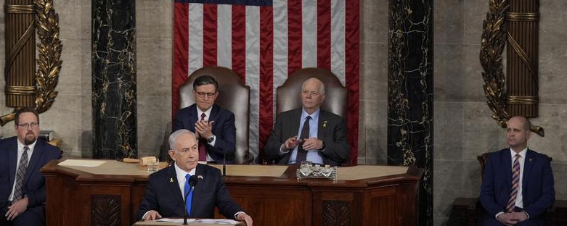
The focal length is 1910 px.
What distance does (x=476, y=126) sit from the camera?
64.1ft

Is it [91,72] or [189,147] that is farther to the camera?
[91,72]

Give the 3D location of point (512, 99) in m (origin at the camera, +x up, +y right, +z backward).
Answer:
(0.13, 2.28, -19.03)

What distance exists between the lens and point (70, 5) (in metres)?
20.2

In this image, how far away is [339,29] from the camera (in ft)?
66.0

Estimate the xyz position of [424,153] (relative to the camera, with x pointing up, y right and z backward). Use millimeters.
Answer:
(-395, 1380, -18707)

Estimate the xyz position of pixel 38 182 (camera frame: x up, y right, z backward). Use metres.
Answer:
(-0.61, -2.17, -16.85)

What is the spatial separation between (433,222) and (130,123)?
3.35 metres

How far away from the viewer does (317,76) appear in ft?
63.7

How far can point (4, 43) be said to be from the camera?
20214 millimetres

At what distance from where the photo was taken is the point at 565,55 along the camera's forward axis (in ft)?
62.4

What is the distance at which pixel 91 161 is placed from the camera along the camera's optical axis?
16.4m

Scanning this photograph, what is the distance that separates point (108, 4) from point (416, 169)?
4.80 metres

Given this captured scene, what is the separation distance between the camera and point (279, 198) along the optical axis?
573 inches

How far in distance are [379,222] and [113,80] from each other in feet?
18.3

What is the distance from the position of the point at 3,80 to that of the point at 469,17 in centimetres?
500

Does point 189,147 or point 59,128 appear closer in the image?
point 189,147

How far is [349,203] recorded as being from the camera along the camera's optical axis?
46.6 ft

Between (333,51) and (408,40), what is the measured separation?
5.31 feet

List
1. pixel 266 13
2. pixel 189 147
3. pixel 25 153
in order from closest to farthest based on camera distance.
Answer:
pixel 189 147 → pixel 25 153 → pixel 266 13

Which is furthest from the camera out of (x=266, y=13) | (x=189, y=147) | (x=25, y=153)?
(x=266, y=13)

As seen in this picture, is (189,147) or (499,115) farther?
(499,115)

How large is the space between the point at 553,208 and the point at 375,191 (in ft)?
8.52
